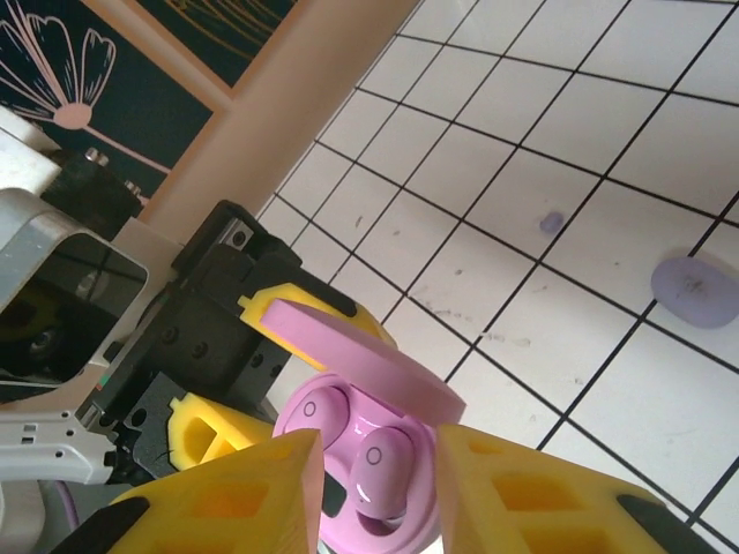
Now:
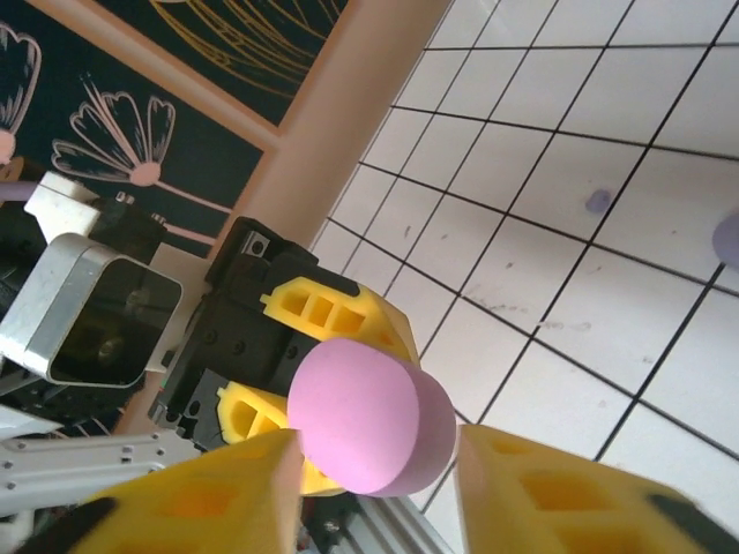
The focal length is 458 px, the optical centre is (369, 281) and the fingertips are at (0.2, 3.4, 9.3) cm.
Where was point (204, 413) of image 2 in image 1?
[151, 426]
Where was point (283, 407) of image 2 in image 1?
[249, 428]
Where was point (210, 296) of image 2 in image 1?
[176, 285]
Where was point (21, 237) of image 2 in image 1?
out of view
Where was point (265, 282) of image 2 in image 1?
[245, 282]
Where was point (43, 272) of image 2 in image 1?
out of view
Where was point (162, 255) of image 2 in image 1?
[128, 232]
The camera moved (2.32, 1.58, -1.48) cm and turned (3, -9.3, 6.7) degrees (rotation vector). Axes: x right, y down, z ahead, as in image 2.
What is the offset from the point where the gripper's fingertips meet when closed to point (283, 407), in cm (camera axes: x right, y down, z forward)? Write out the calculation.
Match in image 1: (249, 428)
Lens distortion: small
Corrected for the turn = (249, 428) rotated by (-3, 9.3, -6.7) degrees = (343, 459)
Disparity in x = 343 - 283 = 60 px
Pixels from centre = 343 - 369 = -26 px
Depth = (focal length * move right - pixels from centre * move ahead) / disparity = (458 * 2.32 - (-26) * (-1.48)) / 60 = (1062.56 - 38.48) / 60 = 1024.08 / 60 = 17.1 cm
Right of the camera = (x - centre x) * depth / focal length = (283 - 369) * 17.1 / 458 = -3.2 cm
Down from the camera = (y - centre y) * depth / focal length = (407 - 281) * 17.1 / 458 = 4.7 cm
From the fingertips = (right, down, depth) - fingertips = (-3.2, 4.7, 17.1) - (0.2, 3.4, 9.3) = (-3.4, 1.3, 7.8) cm
If I closed now, would that point be between the fingertips? no
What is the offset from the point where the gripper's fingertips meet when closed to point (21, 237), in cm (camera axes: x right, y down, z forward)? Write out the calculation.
Match in image 1: out of view, so can't triangulate
Depth by eye: about 19.8 cm
Right of the camera: about -15.3 cm
Down from the camera: about -2.0 cm
From the fingertips = (right, down, depth) - fingertips = (-15.3, -2.0, 19.8) - (0.2, 3.4, 9.3) = (-15.5, -5.4, 10.5) cm
If I closed now, would that point be between the fingertips? no
